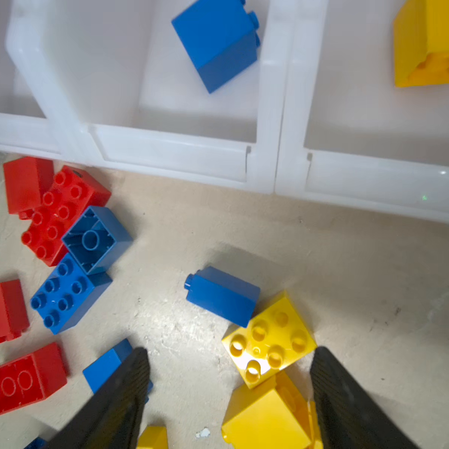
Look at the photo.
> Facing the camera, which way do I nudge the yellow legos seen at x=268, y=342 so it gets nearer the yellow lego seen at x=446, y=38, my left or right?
Left
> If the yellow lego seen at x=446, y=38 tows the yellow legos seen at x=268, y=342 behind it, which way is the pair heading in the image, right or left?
Right
